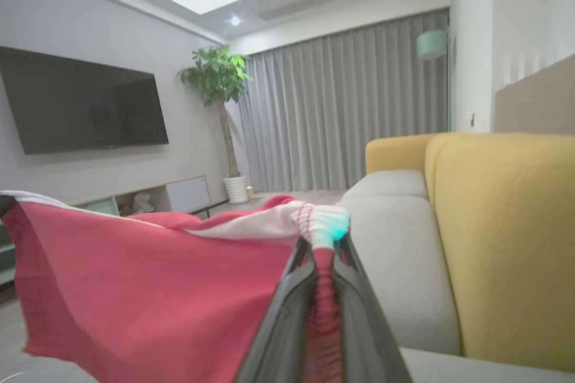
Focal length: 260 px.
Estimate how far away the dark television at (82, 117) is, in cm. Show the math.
Real span ≈ 75.1 cm
Endpoints: (78, 59), (85, 151)
Span in pixels = √((85 − 78)² + (151 − 59)²) = 92 px
Distance = focal length × real span ÷ span in pixels = 260 × 75.1 ÷ 92 = 212.2 cm
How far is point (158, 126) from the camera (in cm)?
271.0
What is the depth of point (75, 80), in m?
2.016
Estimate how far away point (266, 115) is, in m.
4.031
